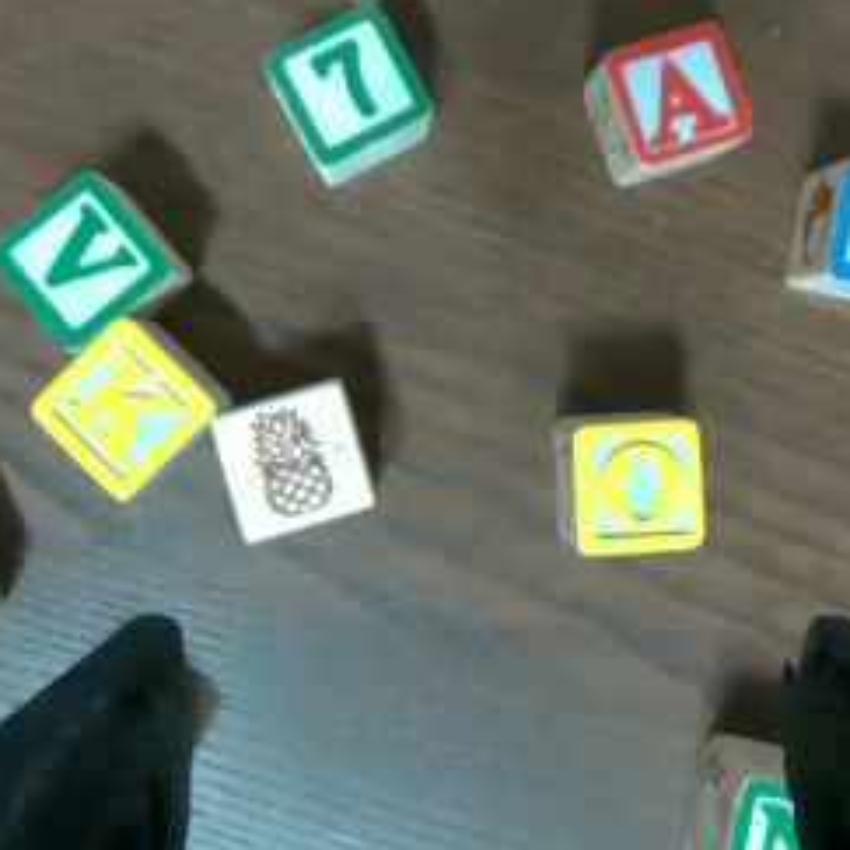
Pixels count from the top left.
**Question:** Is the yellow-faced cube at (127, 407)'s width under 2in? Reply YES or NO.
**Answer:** YES

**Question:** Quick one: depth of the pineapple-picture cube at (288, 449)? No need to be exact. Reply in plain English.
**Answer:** Measured from the camera, the pineapple-picture cube at (288, 449) is 0.26m away.

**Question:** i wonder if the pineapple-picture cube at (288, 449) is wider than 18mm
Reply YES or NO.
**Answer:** YES

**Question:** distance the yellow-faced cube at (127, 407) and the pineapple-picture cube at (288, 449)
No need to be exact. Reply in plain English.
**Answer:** distance from the yellow-faced cube at (127, 407) to the pineapple-picture cube at (288, 449) is roughly 0.04m

